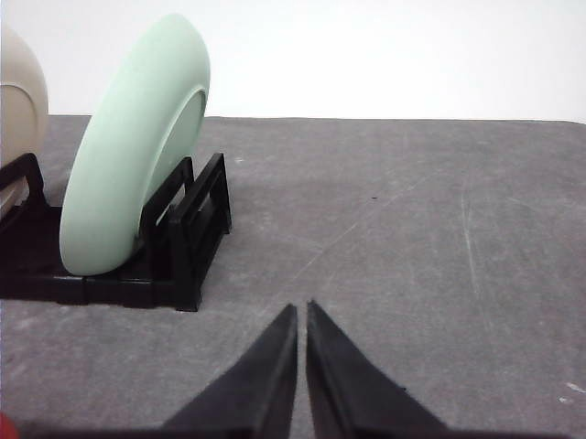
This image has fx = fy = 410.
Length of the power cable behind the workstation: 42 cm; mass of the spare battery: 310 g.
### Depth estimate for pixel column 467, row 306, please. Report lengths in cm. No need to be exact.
approximately 31cm

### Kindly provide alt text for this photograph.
Plates stand upright in a black rack on a scuffed grey surface, with dark gripper fingertips in the foreground.

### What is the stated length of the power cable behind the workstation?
The stated length of the power cable is 42 cm.

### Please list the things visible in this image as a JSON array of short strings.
["pale green plate", "cream-coloured plate, partly in view", "black dish rack", "grey tabletop", "dark gripper fingers", "red object at the lower left edge"]

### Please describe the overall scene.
A black rack on the left side of a grey, lightly scratched surface holds a pale green plate and a cream-coloured one that is partly out of view. Two dark gripper fingers reach in from the bottom edge, and a small part of a red object appears in the lower left corner. The rest of the surface is largely empty, with a plain white background behind it.

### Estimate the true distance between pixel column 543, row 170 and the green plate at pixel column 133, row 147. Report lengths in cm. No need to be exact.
approximately 49cm

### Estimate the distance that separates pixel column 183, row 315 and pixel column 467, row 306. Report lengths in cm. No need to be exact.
approximately 21cm

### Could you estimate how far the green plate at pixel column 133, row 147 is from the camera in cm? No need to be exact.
approximately 23cm

